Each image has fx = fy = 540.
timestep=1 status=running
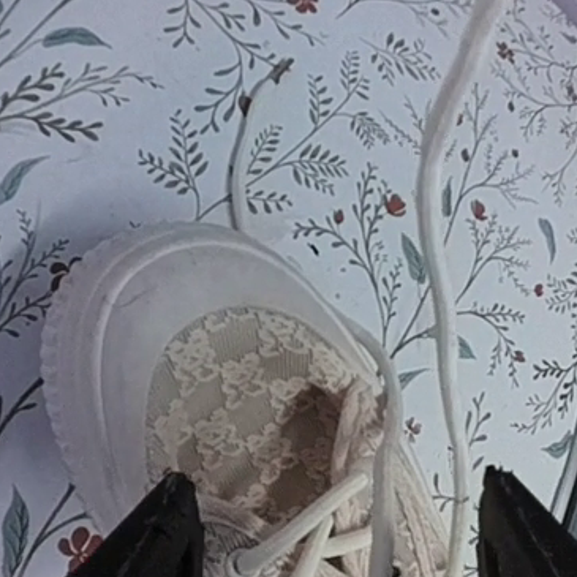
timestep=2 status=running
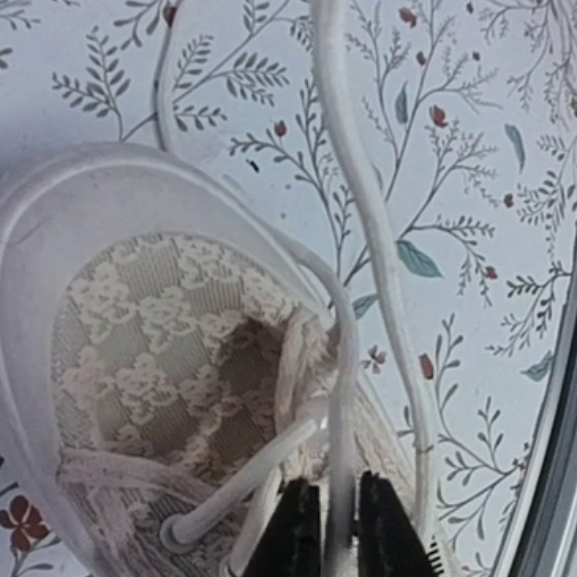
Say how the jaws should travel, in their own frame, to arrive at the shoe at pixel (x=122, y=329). 0.05m left; 0.02m up; 0.03m forward.
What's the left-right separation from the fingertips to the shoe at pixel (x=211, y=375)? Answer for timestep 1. 0.03m left.
